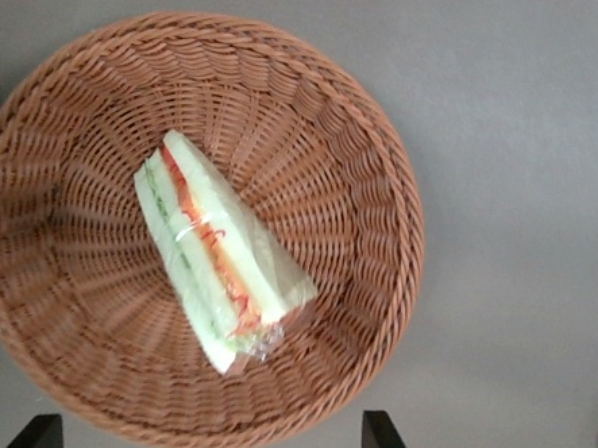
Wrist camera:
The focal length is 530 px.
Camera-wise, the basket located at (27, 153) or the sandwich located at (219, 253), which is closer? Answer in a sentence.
Of the basket located at (27, 153) and the sandwich located at (219, 253), the shallower in depth is the sandwich.
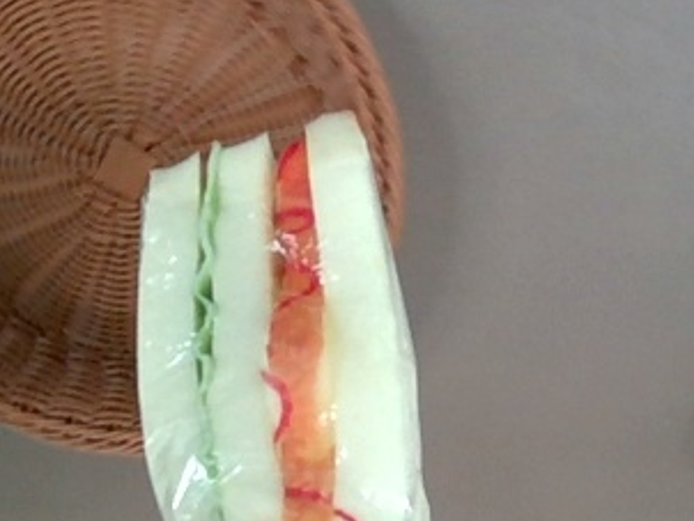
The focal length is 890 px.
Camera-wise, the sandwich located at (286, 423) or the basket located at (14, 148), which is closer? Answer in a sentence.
Of the sandwich located at (286, 423) and the basket located at (14, 148), the shallower in depth is the sandwich.
